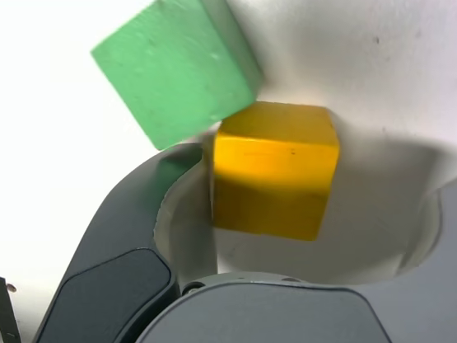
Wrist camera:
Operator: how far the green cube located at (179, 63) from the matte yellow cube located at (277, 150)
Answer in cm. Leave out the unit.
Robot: 4
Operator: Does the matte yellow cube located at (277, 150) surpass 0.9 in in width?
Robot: yep
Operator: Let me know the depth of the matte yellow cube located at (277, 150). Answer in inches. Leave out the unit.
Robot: 4
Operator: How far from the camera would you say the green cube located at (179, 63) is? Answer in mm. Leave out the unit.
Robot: 97
